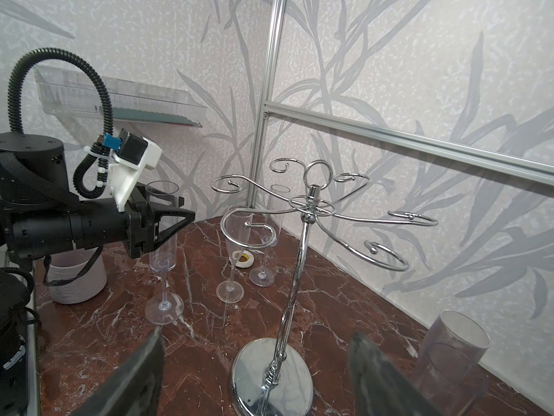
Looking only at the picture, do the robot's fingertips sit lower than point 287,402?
no
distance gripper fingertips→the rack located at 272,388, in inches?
14.9 inches
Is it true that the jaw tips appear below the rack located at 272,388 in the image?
no
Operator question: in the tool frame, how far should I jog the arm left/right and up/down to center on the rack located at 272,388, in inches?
right 1.4 inches, down 13.4 inches
